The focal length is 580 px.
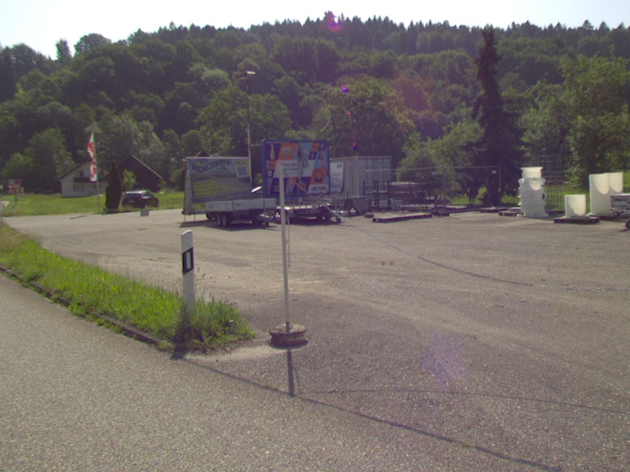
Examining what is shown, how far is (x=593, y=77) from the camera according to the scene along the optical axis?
38257 millimetres

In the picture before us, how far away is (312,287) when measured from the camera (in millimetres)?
9854

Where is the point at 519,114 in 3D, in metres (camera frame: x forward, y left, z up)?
(27.94, -10.14, 5.80)

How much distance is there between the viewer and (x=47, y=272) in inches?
485

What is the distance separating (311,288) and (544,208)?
14893 millimetres

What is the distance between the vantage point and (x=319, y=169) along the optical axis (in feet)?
99.5

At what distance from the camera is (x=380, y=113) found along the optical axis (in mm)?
62951

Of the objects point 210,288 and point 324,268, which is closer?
point 210,288

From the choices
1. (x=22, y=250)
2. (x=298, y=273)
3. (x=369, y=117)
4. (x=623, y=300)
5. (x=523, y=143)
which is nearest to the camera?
(x=623, y=300)

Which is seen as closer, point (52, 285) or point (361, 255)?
point (52, 285)

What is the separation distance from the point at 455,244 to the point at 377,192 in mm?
19277

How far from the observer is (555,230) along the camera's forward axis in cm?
1682

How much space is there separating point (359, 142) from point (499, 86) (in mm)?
36225

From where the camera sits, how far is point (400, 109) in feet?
255

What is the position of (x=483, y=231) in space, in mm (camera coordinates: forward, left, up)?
(17862, -5249, 129)

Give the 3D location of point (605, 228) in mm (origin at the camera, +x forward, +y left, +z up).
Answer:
(16795, -8657, 213)

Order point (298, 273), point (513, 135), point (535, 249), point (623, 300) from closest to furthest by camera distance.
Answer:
point (623, 300), point (298, 273), point (535, 249), point (513, 135)

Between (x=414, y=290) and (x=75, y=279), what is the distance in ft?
19.4

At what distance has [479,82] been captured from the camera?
90.0 ft

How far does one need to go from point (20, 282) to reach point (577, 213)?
51.7 feet

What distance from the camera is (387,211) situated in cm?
2846

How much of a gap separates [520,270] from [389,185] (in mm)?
24168

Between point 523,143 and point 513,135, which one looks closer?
point 513,135
